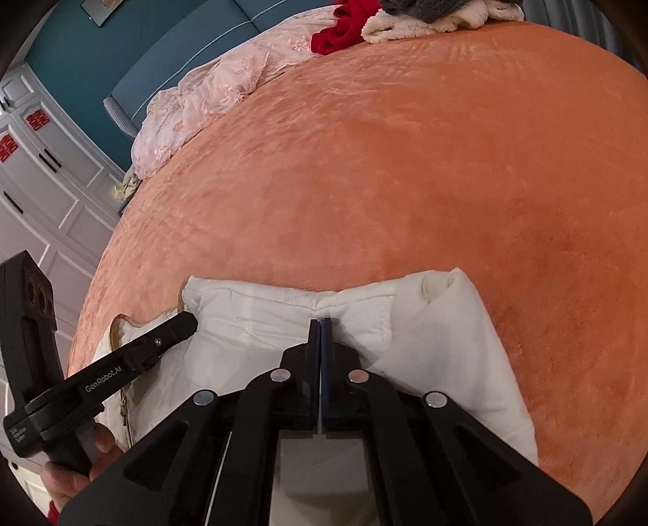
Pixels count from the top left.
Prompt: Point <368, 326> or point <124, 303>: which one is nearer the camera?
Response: point <368, 326>

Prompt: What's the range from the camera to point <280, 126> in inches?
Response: about 11.9 in

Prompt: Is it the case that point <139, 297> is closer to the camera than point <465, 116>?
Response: no

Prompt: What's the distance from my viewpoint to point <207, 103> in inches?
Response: about 27.7 in

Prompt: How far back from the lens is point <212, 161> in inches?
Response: about 15.0 in

